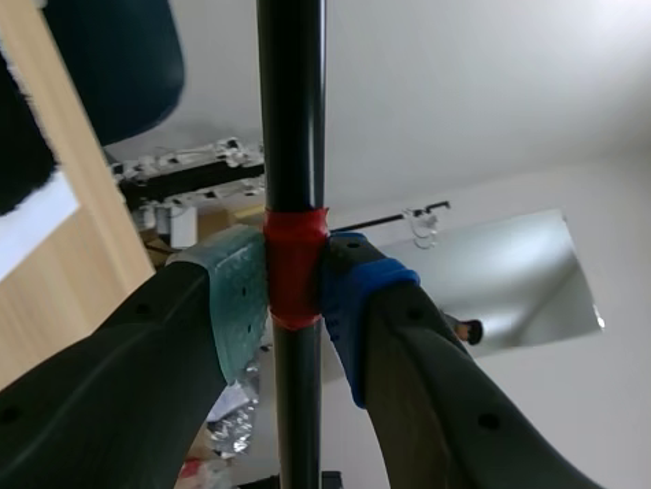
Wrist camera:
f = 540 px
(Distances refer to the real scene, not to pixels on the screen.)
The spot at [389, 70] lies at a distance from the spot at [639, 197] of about 1.71 metres.
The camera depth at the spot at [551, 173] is 2.87 metres.
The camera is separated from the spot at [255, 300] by 0.12 metres.
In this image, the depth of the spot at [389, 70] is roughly 1.92 metres.
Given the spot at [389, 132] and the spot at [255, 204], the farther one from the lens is the spot at [255, 204].
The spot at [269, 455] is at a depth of 2.69 metres.
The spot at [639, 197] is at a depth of 2.77 metres.
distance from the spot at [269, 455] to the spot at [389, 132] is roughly 1.68 metres
